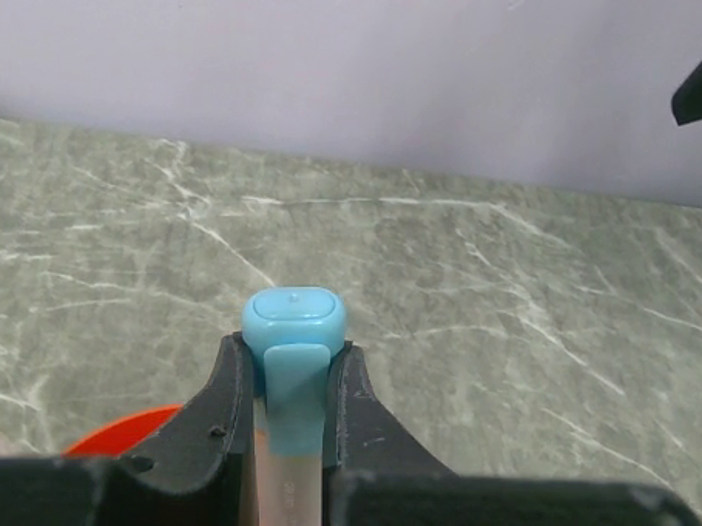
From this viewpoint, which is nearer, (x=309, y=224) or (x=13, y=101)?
(x=309, y=224)

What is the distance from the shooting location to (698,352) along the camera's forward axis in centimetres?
42.1

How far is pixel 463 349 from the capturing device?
407mm

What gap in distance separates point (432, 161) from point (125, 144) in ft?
0.88

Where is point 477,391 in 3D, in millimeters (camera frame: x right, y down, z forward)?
(81, 82, 388)

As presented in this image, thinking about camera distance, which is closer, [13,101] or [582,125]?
[582,125]

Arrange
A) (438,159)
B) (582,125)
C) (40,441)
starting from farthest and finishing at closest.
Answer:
1. (438,159)
2. (582,125)
3. (40,441)

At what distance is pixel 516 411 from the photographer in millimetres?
381

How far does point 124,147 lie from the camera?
0.51 m

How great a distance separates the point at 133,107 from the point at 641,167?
449 millimetres

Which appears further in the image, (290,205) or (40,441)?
(290,205)

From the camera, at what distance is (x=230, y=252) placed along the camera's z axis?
17.56 inches

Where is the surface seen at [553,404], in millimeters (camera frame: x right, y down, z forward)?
(129, 91, 386)

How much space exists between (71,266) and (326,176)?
0.690ft

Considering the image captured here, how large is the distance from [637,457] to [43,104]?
0.56 meters

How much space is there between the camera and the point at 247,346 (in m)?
0.13

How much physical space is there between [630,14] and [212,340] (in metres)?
0.37

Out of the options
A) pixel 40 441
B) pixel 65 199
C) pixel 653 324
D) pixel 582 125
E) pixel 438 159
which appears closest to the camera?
pixel 40 441

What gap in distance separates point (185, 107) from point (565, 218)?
33.6 cm

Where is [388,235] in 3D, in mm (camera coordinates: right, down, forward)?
(28, -21, 469)

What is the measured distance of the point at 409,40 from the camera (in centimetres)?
46.7

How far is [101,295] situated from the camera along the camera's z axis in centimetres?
41.2

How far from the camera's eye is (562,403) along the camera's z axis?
0.39 m
